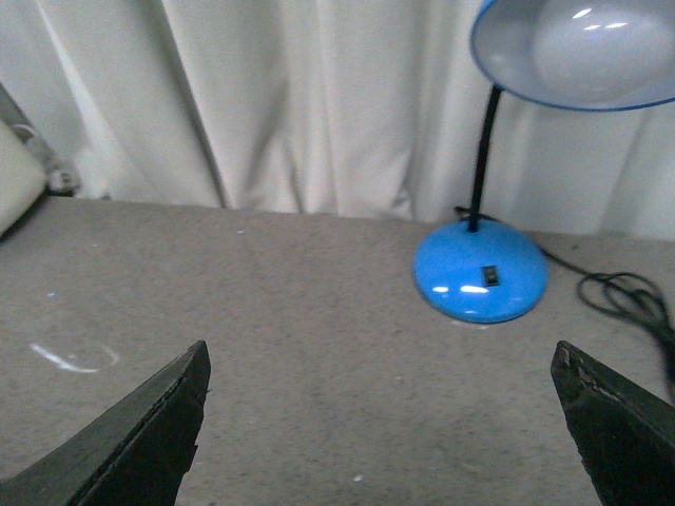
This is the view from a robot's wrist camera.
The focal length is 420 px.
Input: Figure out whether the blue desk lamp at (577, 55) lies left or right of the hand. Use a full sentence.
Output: In this image, the blue desk lamp at (577, 55) sits on the gripper's right.
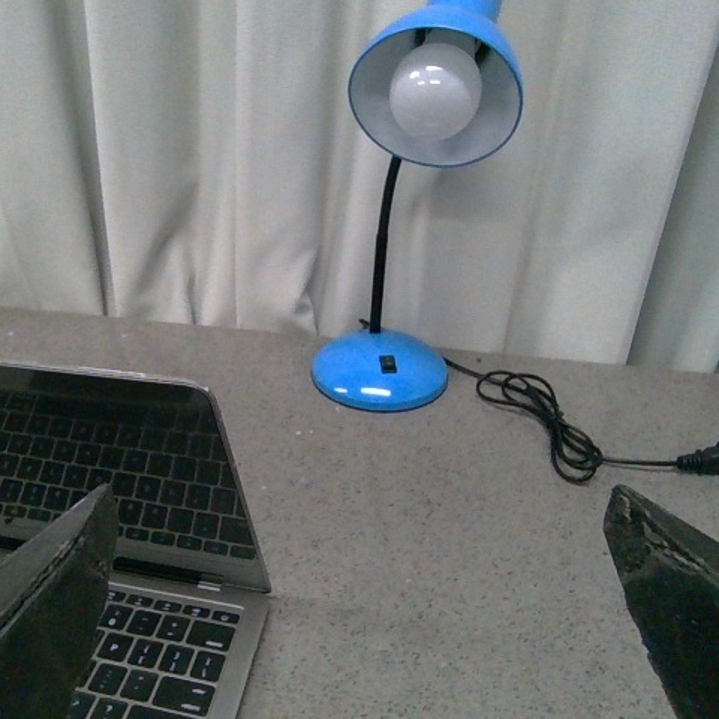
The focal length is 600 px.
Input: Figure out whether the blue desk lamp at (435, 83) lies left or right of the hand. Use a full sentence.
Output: In this image, the blue desk lamp at (435, 83) sits on the gripper's right.
